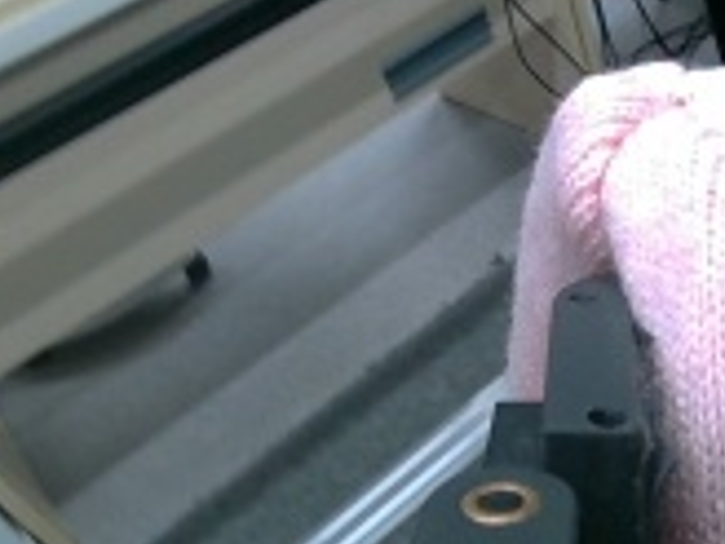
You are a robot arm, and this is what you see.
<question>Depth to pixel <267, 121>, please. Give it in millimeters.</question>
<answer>About 1476 millimeters</answer>
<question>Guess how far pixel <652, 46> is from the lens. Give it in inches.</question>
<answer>About 80.9 inches</answer>
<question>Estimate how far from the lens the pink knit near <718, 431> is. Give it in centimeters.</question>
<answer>About 8.4 centimeters</answer>
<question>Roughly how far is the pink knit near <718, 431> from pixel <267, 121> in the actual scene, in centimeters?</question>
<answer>About 142.0 centimeters</answer>
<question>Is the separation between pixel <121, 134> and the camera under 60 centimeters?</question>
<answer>Nope</answer>
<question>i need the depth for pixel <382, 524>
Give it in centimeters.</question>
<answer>About 136.4 centimeters</answer>
